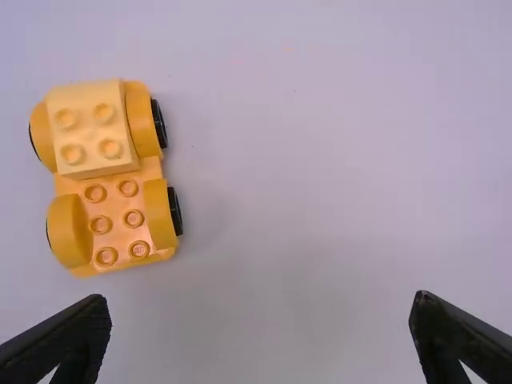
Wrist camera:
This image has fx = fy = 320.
The real-world width of the pale yellow block at x=93, y=144 is close to 3.2 centimeters.
